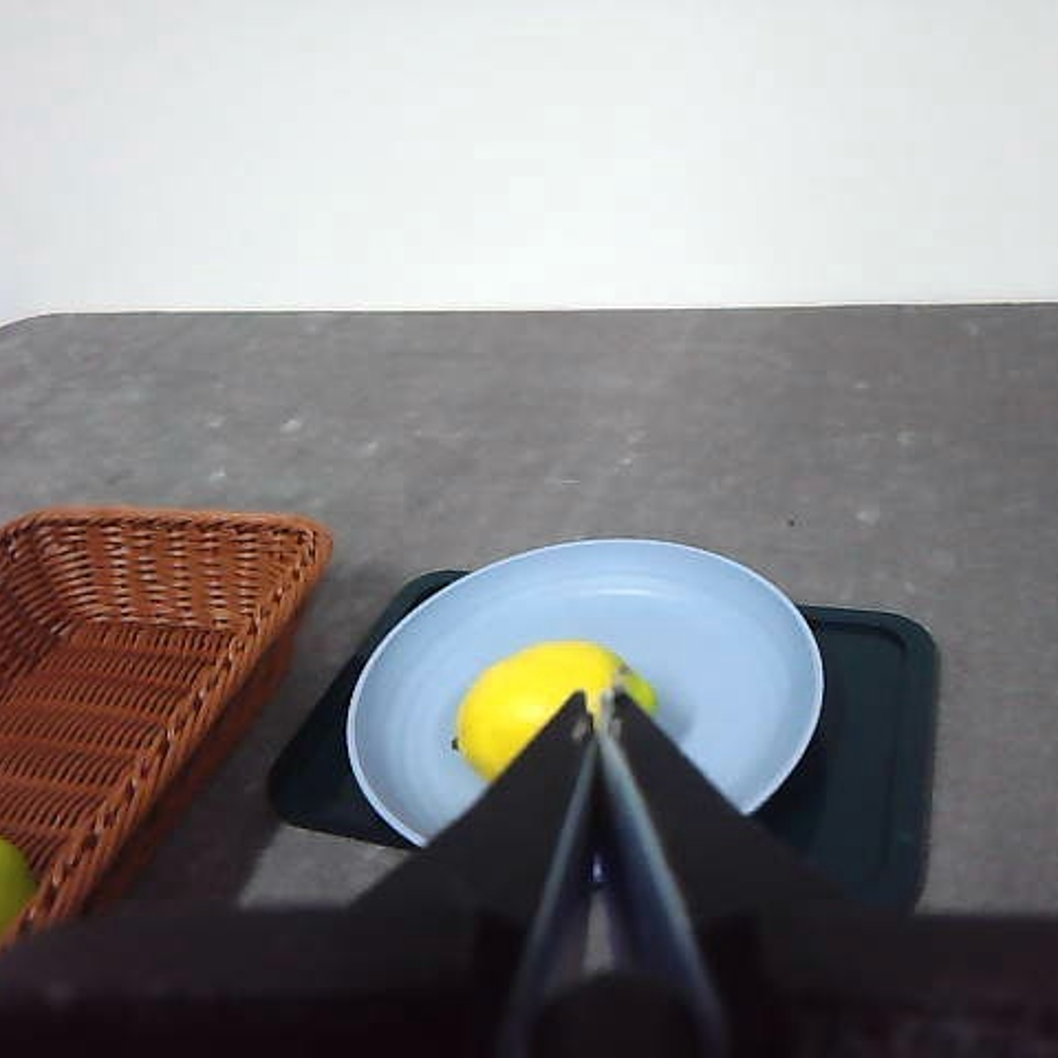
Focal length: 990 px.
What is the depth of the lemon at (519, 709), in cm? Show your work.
Physical size ≈ 6.9 cm
Edges: (458, 736), (624, 664)
Size in pixels = √((624 − 458)² + (736 − 664)²) = 181 px
Depth = focal length × physical size / size in pixels = 990 × 6.9 / 181 = 37.7 cm
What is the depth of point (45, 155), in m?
0.860
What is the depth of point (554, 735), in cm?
11.4
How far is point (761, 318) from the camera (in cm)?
75.0
